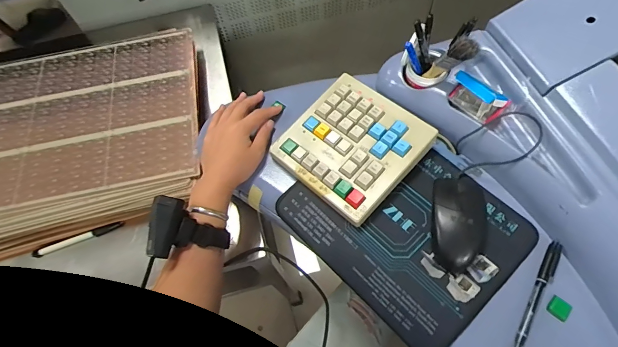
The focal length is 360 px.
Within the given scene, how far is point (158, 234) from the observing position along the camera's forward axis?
0.41 metres

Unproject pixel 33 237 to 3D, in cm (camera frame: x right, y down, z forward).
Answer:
(-42.8, 9.9, 55.9)

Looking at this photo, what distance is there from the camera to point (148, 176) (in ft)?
1.88

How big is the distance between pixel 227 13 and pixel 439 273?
0.75 m

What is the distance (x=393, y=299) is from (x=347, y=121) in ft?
0.75

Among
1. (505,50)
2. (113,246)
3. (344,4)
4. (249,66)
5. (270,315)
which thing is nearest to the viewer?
(505,50)

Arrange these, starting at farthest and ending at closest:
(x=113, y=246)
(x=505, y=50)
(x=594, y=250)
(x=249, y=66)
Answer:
(x=249, y=66) → (x=113, y=246) → (x=505, y=50) → (x=594, y=250)

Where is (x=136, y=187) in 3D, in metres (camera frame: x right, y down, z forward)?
(-0.272, 0.022, 0.568)

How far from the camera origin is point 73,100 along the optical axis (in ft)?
2.14

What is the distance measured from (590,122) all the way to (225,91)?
1.898ft

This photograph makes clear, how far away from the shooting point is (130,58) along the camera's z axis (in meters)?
0.69

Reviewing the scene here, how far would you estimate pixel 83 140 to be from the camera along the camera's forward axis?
0.61 meters

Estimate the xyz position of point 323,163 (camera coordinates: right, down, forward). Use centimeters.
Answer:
(1.9, -1.2, 46.0)

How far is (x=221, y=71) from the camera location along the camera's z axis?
0.74m

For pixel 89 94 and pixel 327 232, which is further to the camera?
pixel 89 94

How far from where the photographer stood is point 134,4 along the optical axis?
0.77m

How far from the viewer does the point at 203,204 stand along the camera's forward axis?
0.46 meters

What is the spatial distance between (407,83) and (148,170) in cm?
42.0

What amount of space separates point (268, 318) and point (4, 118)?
0.86 m

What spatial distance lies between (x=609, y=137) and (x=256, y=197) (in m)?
0.42

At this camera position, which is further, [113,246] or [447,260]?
[113,246]

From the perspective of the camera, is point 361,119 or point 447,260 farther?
point 361,119

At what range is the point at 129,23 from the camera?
811 mm
